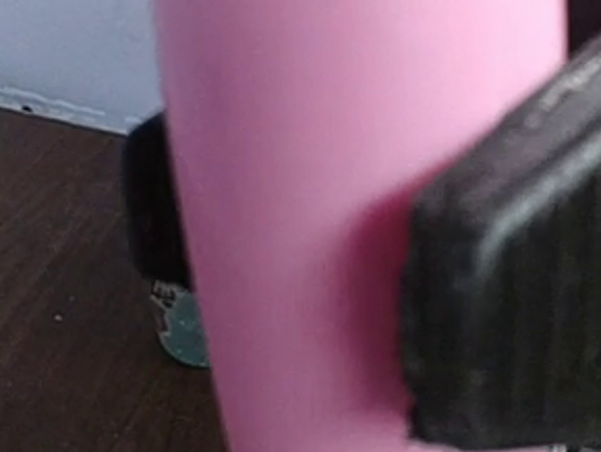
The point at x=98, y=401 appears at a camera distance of 47 centimeters.
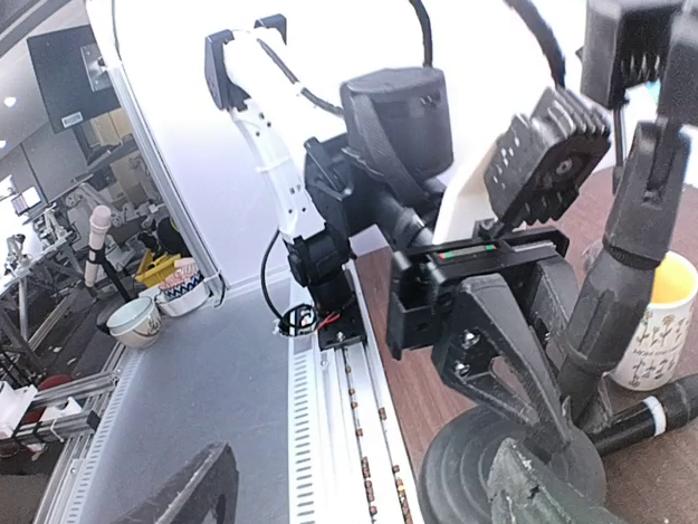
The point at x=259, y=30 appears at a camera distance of 35 centimeters.
